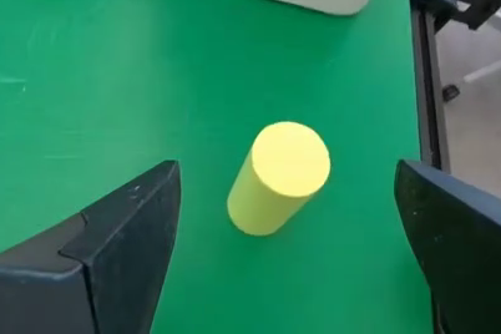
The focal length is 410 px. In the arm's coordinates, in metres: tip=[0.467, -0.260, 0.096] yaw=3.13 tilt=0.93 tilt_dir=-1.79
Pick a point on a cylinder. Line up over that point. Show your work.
Cylinder: pixel (274, 178)
Where the gripper would land: (218, 257)
Error right in the image: about 0.007 m
Error up in the image: about 0.014 m
Image right, in the arm's axes = (cos(yaw), sin(yaw)) = (cos(3.13), sin(3.13)) = (-1.000, 0.012)
Image up, in the arm's axes = (-sin(yaw), cos(yaw)) = (-0.012, -1.000)
Move = error right * image right + error up * image up = 0.007 * (-1.000, 0.012) + 0.014 * (-0.012, -1.000) = (-0.007, -0.014) m
New position = tip + move = (0.467, -0.260) + (-0.007, -0.014) = (0.460, -0.274) m
Distance to move = sqrt((-0.007)^2 + (-0.014)^2) = 0.016 m
Lined up before moving (within 0.02 m)? 0.016 < 0.02, so yes
